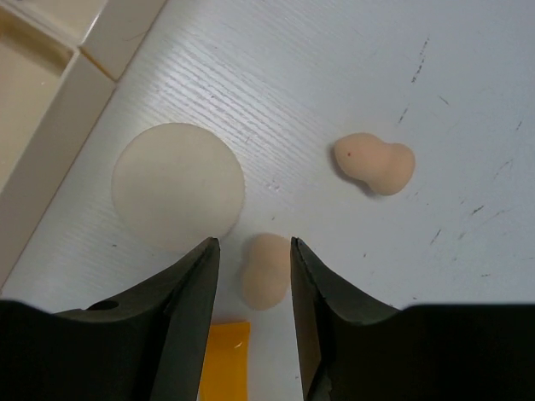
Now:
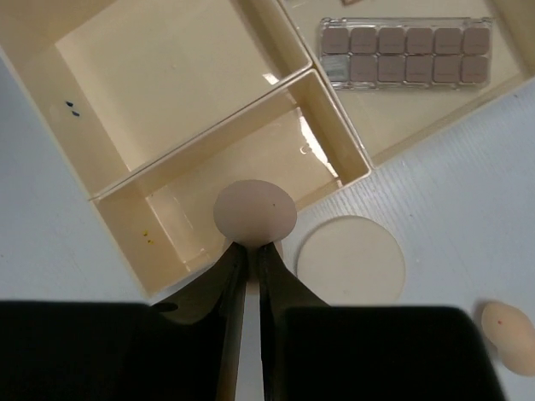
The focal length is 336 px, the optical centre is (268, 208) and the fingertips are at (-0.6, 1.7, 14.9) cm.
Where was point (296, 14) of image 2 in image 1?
out of view
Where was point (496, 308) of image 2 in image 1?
[343, 143]
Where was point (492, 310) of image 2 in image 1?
[341, 146]
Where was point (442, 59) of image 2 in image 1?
out of view
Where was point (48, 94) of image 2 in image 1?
out of view
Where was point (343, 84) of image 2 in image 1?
out of view
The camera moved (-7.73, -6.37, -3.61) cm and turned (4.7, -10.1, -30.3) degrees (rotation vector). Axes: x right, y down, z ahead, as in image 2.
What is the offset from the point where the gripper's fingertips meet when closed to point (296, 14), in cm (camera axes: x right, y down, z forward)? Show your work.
In image 1: out of view, so can't triangulate
Depth by eye ≈ 26.3 cm
Right of the camera ≈ 2.2 cm
Down from the camera ≈ -15.4 cm
From the fingertips = (right, down, depth) - fingertips = (2.2, -15.4, 26.3) - (-0.6, 1.7, 14.9) = (2.8, -17.1, 11.4) cm
Between the fingers? no
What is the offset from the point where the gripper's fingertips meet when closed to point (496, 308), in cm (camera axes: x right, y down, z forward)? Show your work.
In image 1: (343, 143)
Lens distortion: small
Corrected for the turn = (343, 143) rotated by (-4.7, 10.1, 30.3) degrees = (422, 232)
Shift in y = 232 - 308 = -76 px
Pixels from centre = 232 - 208 = 24 px
Depth = (focal length * move down - pixels from centre * move ahead) / shift = (336 * (-6.37) - 24 * (-3.61)) / (-76) = (-2140.32 - (-86.64)) / (-76) = -2053.68 / (-76) = 27.0 cm
Right of the camera ≈ 18.6 cm
Down from the camera ≈ 8.1 cm
From the fingertips = (right, down, depth) - fingertips = (18.6, 8.1, 27.0) - (-0.6, 1.7, 14.9) = (19.2, 6.4, 12.1) cm
Between the fingers? no
